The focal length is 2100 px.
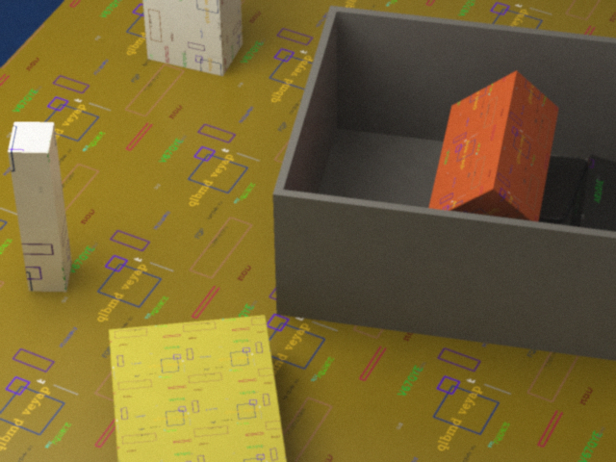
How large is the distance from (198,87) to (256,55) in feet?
0.284

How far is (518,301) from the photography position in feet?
6.811

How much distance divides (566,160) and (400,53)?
21.2cm

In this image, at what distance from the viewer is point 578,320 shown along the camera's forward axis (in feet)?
6.815

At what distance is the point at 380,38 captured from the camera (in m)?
2.257

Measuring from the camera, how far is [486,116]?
213.1 cm

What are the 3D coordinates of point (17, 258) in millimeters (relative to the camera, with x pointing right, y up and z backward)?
(-307, -29, -2221)

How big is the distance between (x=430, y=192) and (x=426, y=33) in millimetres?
175

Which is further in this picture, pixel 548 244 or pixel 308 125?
pixel 308 125

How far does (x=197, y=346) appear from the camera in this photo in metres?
2.048

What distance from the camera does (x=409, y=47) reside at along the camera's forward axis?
2257 millimetres

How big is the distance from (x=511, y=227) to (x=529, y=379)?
174mm

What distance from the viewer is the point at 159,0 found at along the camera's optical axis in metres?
2.385

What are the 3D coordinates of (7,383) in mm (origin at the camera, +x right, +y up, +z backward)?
(-300, -152, -2094)

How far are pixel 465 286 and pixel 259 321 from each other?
207mm

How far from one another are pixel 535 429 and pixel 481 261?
172 mm

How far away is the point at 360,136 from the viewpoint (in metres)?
2.349

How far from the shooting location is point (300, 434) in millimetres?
2043

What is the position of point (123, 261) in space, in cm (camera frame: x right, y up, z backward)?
(-19.5, -3.2, -221.6)
